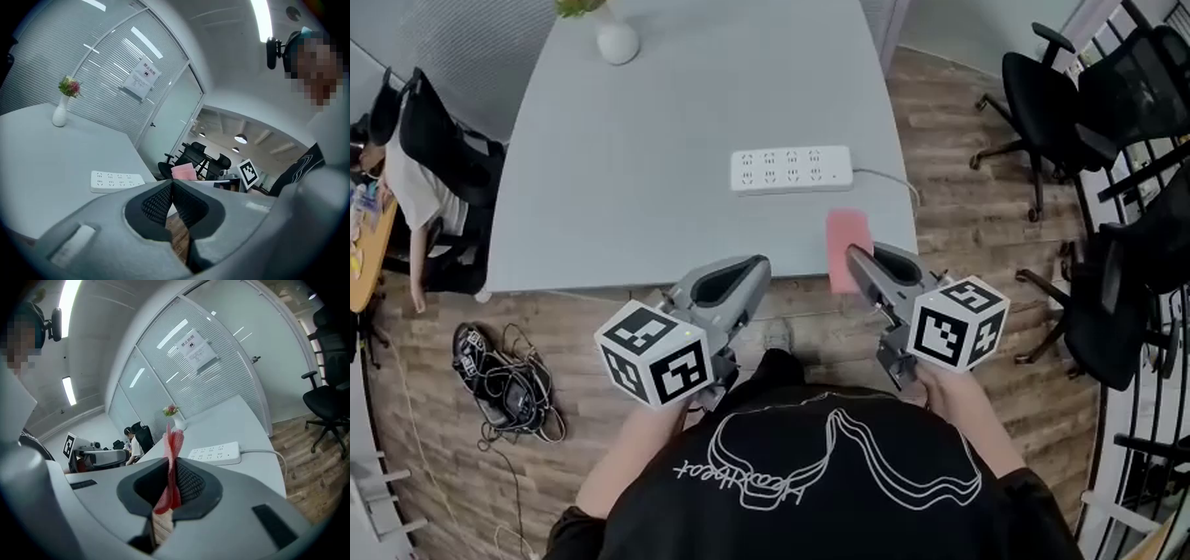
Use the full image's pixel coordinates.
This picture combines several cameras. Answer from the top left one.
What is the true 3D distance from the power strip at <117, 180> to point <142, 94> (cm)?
About 109 centimeters.

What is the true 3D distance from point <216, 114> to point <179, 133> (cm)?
About 353 centimeters.

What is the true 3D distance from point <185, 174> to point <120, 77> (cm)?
About 119 centimeters.

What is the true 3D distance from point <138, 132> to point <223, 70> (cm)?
About 327 centimeters.

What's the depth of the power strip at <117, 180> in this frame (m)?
About 0.28 meters.

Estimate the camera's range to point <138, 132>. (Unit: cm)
About 122 centimeters.

